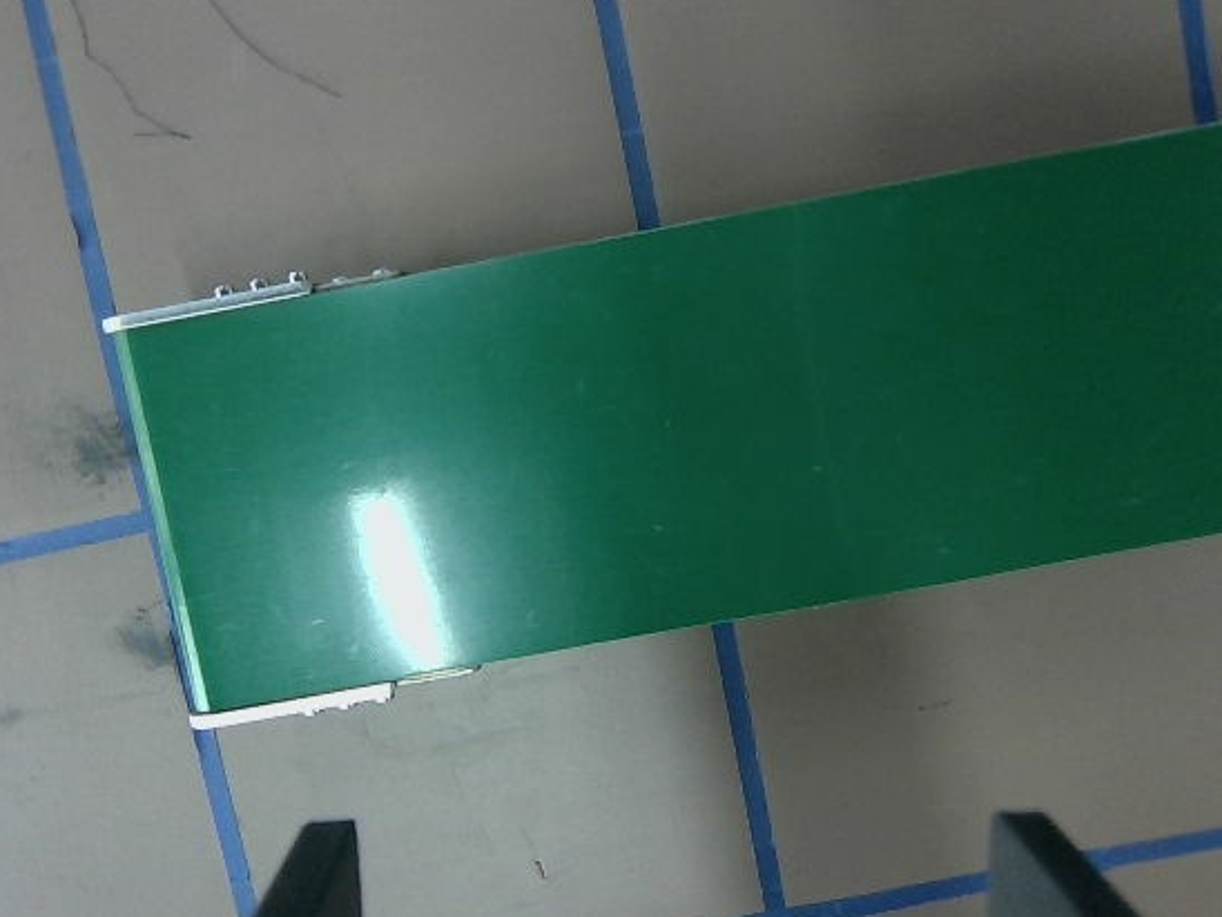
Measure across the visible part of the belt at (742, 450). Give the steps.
Real size ≈ 14.8 cm
Opposite edges: (702, 222), (771, 611)
Size in the image = √((771 − 702)² + (611 − 222)²) = 395 px
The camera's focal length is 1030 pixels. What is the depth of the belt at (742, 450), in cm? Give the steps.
Distance from the camera = focal length × real size ÷ size in the image = 1030 × 14.8 ÷ 395 = 38.6 cm
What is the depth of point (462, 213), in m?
0.449
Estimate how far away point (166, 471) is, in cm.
39.2
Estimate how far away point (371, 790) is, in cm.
47.4
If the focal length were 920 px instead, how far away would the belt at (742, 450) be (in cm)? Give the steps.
Distance from the camera = focal length × real size ÷ size in the image = 920 × 14.8 ÷ 395 = 34.5 cm
